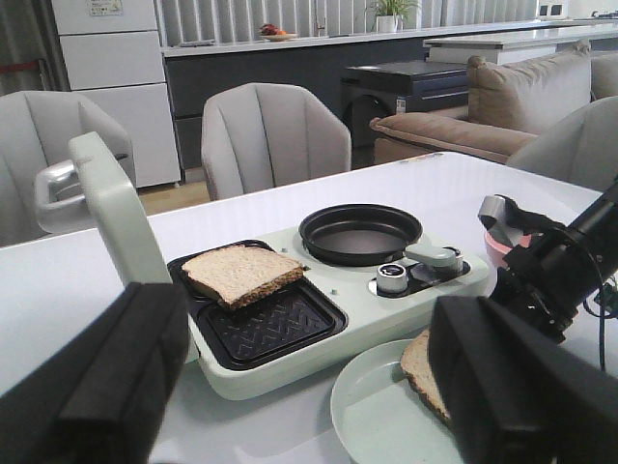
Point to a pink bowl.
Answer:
[502,249]

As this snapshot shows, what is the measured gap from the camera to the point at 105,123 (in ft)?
5.295

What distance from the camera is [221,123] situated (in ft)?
4.639

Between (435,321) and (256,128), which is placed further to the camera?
(256,128)

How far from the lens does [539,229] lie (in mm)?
463

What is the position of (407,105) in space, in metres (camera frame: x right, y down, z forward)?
(0.476, -0.507, 2.301)

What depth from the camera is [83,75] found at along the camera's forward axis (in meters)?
2.969

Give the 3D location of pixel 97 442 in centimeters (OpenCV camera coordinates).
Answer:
(-3.2, 3.4, 7.1)

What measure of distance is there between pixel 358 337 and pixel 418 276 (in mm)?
114

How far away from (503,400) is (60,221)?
35.2 centimetres

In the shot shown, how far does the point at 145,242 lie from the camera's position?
0.329 m

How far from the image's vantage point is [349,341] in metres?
0.464

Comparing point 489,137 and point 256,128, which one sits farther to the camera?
point 489,137

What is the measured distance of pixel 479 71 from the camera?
78.52 inches

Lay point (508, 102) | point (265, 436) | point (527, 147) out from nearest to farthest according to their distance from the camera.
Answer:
1. point (265, 436)
2. point (527, 147)
3. point (508, 102)

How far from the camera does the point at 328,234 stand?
67.6 cm

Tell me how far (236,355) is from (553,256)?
300mm

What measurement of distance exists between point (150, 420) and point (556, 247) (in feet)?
1.404
